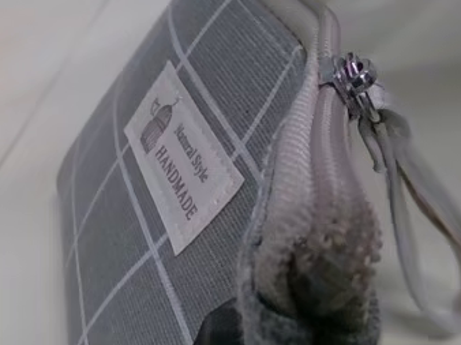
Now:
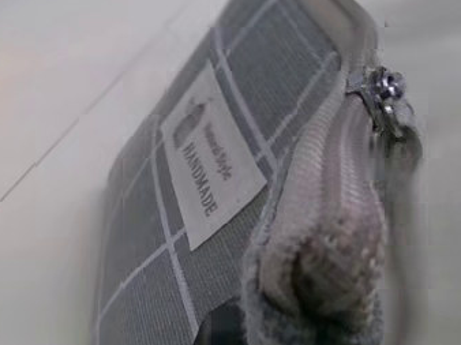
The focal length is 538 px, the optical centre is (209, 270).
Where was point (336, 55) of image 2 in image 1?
moved
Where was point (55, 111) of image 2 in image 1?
[54, 53]
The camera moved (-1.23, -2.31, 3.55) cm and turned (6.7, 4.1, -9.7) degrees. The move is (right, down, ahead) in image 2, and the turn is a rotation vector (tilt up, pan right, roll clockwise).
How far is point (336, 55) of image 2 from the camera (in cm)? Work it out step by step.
Match in image 1: it moved, so can't triangulate
Estimated depth ≈ 11.7 cm
